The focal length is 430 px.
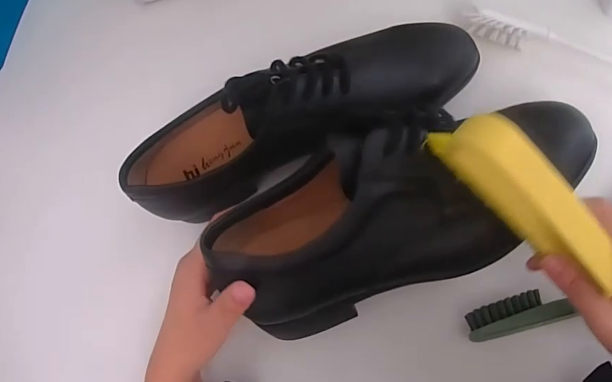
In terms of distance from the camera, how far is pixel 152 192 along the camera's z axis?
0.295 meters

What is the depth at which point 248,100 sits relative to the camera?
0.883ft

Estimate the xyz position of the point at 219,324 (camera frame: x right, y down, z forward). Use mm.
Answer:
(-58, 84, 267)

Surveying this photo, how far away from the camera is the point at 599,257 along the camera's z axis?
0.612 feet

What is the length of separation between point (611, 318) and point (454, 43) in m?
0.239

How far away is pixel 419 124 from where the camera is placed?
0.827ft

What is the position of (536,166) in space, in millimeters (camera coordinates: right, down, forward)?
(111, -16, 188)

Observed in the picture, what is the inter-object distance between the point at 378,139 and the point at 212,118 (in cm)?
16.2

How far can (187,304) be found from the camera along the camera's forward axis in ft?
0.913

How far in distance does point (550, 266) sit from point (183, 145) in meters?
0.291

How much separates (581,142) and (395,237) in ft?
0.518

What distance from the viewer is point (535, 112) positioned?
28.1 cm

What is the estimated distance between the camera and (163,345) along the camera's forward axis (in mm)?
286

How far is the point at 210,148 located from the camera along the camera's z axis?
1.141 feet

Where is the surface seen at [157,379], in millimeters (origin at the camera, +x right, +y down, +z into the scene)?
(-116, 132, 282)

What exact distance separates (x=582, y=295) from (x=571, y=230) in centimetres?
4.9

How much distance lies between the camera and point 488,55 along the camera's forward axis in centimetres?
33.5
